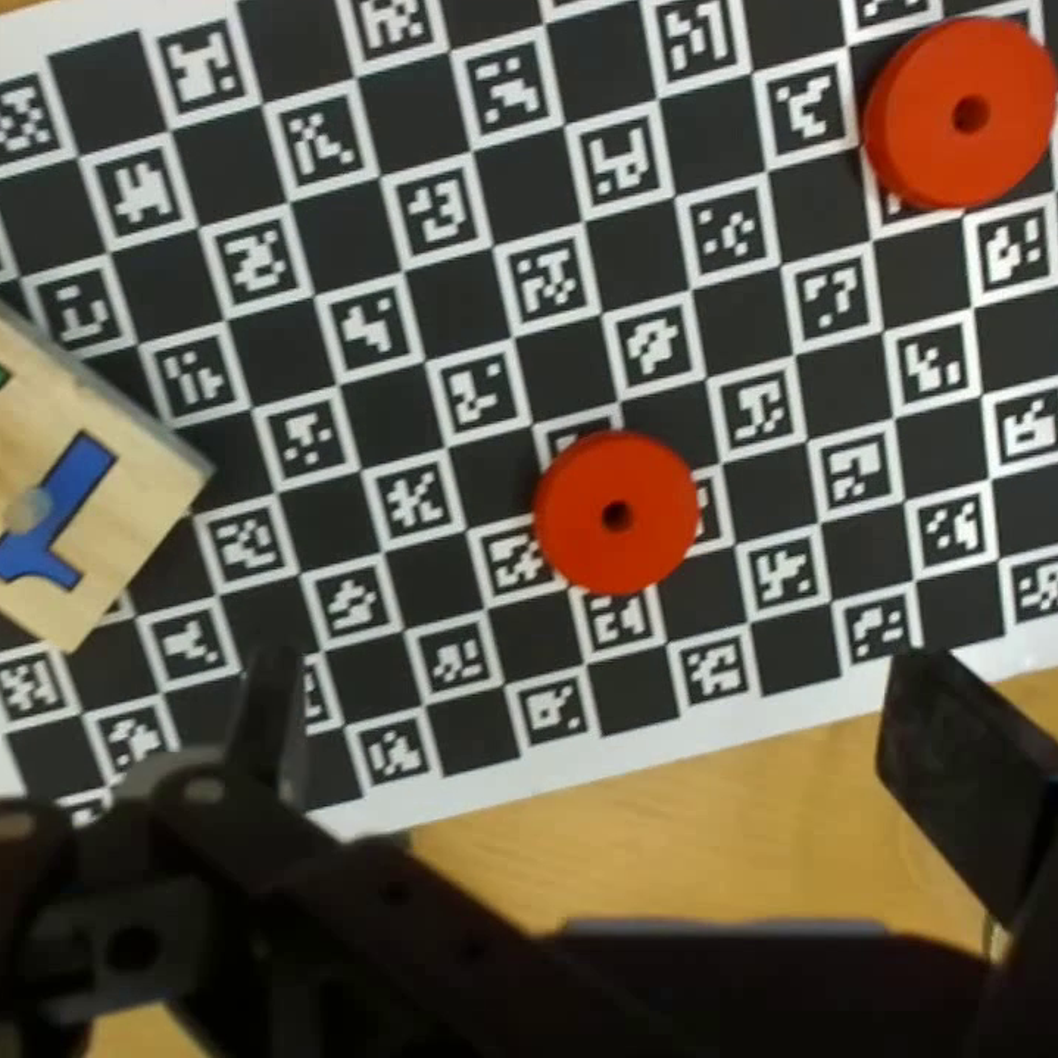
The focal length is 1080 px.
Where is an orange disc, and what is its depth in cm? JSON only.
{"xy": [615, 496], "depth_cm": 23.8}
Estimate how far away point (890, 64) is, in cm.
22.0
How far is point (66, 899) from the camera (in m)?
0.10
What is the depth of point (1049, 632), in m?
0.26
